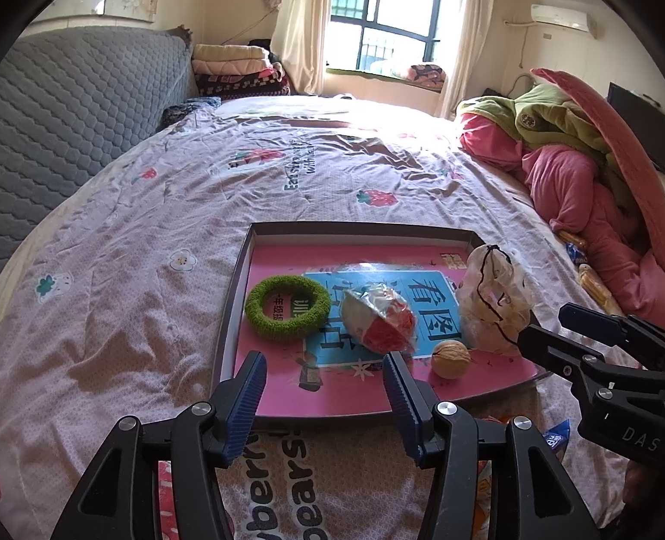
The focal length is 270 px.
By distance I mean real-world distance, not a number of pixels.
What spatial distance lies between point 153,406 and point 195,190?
34.3 cm

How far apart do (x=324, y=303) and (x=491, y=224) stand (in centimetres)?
37.8

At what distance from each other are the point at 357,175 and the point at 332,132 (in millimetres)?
274

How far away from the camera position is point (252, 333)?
220 mm

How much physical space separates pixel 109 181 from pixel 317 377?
60.8 centimetres

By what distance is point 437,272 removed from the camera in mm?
304

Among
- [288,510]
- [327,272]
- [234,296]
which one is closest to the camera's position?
[288,510]

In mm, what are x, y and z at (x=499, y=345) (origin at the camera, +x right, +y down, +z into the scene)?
(155, 67, 204)

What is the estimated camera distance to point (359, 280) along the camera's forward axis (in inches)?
11.13

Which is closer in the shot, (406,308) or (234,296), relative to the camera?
(406,308)

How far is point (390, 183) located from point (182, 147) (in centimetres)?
50.3

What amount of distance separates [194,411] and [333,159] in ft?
1.777

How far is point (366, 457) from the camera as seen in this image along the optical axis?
5.93 inches

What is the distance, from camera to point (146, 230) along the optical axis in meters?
0.302

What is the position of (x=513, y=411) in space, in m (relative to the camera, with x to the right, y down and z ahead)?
(0.167, 0.125, 0.175)

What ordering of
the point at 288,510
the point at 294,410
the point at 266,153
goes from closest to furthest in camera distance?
the point at 288,510 < the point at 294,410 < the point at 266,153

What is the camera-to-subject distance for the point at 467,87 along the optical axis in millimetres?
2157

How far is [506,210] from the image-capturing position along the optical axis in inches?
18.69

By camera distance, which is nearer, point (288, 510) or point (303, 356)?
point (288, 510)

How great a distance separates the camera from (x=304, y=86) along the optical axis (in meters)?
1.996

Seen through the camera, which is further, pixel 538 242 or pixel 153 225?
pixel 538 242

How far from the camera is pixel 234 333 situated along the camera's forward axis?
21.3 cm

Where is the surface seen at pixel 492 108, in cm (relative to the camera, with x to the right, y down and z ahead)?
(60.5, -62.4, 73.7)
